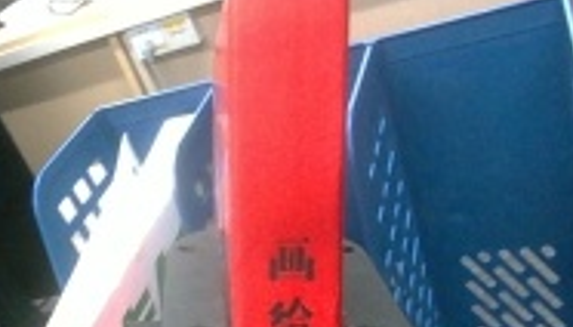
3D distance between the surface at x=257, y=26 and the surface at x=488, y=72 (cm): 28
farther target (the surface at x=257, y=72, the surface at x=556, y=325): surface at x=556, y=325
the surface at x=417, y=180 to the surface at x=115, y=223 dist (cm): 17
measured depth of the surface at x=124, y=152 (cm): 36
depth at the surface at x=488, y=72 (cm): 33
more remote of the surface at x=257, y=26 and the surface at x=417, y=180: surface at x=417, y=180
